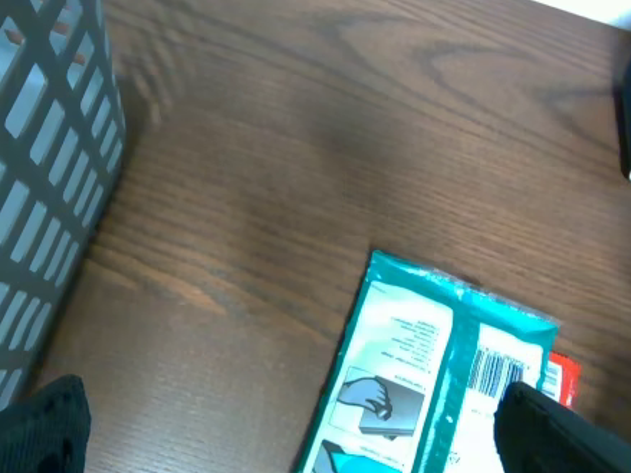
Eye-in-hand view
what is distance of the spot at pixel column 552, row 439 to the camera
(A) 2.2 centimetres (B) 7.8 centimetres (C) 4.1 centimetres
B
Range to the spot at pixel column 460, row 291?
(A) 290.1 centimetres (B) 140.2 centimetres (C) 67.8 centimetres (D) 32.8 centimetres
D
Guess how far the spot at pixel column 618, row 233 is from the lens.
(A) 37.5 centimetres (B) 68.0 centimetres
A
